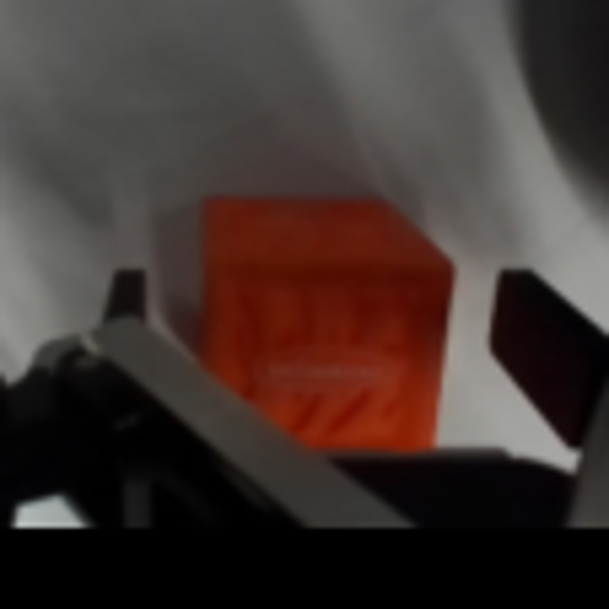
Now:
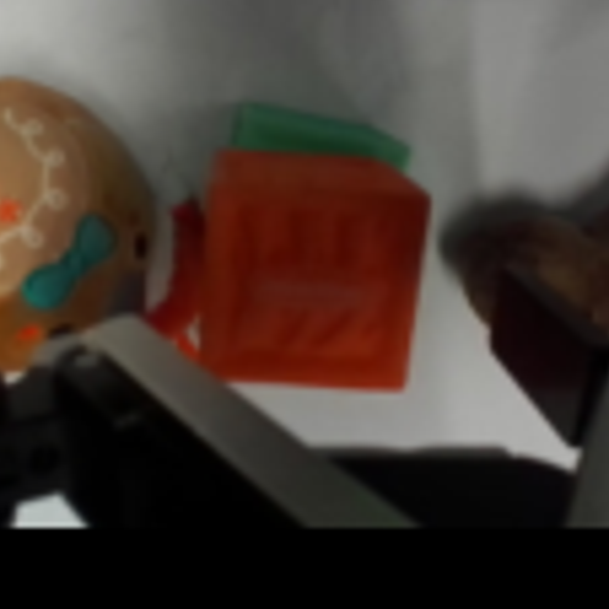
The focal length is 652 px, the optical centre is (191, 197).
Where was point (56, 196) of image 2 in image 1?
out of view
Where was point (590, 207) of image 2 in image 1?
out of view
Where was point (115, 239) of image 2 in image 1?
out of view
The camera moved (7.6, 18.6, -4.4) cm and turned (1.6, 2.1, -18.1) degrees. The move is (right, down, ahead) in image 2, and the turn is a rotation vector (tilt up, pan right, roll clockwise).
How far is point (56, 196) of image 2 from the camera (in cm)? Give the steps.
Same point in image 1: out of view, so can't triangulate
Depth by eye ~ 19.8 cm
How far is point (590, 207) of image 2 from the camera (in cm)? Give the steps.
Same point in image 1: out of view, so can't triangulate
Depth by eye ~ 26.7 cm
